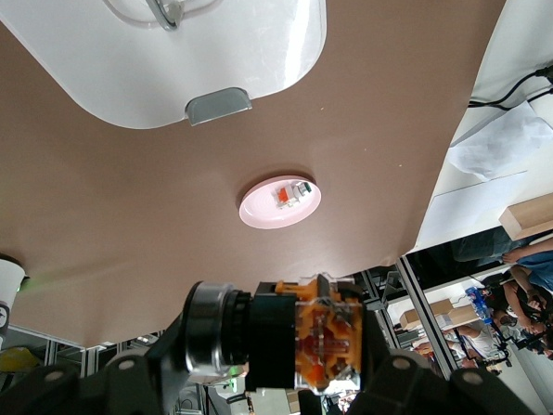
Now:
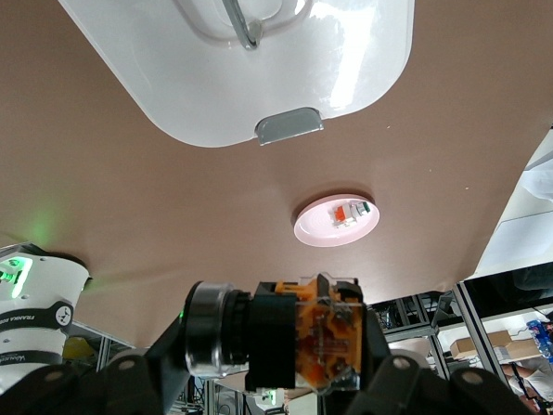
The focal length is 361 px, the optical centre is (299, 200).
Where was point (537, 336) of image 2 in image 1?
[474, 301]
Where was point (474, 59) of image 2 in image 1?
[395, 43]
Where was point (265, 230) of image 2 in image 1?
[211, 215]
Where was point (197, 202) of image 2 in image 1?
[137, 190]
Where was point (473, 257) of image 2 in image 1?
[412, 231]
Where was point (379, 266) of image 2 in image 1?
[325, 245]
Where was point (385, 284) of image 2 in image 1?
[334, 262]
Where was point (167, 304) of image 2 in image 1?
[116, 299]
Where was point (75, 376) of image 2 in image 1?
on the gripper
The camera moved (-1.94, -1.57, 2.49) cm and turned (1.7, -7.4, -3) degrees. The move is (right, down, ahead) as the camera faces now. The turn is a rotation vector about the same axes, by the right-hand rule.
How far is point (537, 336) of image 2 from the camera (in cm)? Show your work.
Same point in image 1: (474, 301)
Lens distortion: small
Without the rotation = (474, 301) rotated by (-1.7, 7.4, 3) degrees = (531, 332)
Disparity in x = 531 − 537 = -6 px, too small to triangulate
Depth by eye ≈ 188.1 cm
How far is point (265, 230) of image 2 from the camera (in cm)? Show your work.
Same point in image 1: (211, 215)
Lens distortion: small
Without the rotation = (211, 215) rotated by (-1.7, 7.4, 3) degrees = (258, 222)
Disparity in y = 222 − 230 = -8 px, too small to triangulate
Depth by eye ≈ 76.7 cm
